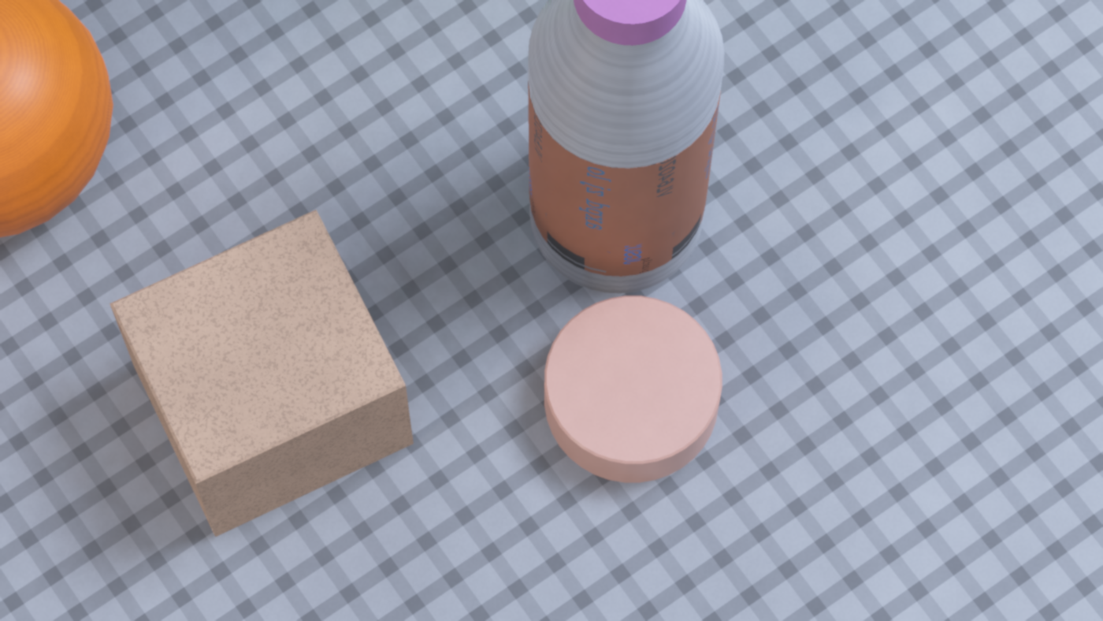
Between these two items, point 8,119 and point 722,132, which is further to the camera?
point 722,132

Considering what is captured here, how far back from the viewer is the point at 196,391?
0.856 metres

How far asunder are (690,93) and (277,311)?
0.457ft

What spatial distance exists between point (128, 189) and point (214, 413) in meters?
0.113

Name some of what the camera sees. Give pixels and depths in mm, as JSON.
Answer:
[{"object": "cylinder", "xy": [632, 388], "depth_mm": 895}]

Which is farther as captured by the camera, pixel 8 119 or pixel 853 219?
pixel 853 219

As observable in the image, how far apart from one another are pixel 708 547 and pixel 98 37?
25.3cm

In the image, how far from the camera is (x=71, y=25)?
89.6cm

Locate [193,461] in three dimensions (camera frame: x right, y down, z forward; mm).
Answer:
(-101, 42, 849)

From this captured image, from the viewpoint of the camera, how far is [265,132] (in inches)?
37.21

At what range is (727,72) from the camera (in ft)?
3.126

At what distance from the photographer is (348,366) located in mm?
859

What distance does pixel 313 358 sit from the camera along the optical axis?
860 millimetres

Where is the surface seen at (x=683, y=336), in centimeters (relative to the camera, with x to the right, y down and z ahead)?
(3.9, 0.8, 90.1)

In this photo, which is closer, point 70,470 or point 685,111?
point 685,111

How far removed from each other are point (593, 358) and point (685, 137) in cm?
9.7

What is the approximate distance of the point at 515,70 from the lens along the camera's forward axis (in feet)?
3.126

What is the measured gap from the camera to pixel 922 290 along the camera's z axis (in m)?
0.928
